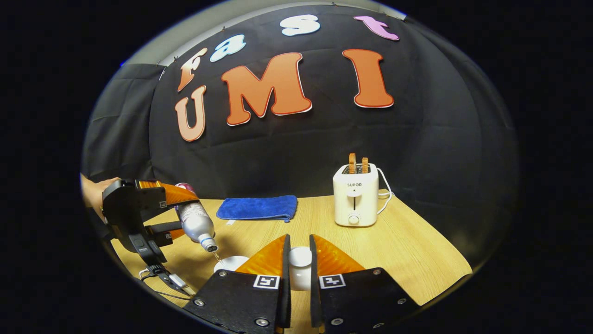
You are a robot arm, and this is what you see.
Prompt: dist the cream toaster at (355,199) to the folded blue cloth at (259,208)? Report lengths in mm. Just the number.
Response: 364

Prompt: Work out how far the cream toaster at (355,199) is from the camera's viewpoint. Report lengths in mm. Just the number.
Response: 329

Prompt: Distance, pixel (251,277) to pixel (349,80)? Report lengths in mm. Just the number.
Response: 589

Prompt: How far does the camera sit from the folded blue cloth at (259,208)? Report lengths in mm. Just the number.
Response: 539

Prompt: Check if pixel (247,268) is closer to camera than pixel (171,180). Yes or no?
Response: Yes

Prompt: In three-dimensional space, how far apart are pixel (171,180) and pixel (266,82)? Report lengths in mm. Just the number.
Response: 901

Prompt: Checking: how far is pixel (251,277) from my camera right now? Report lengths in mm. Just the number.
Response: 63

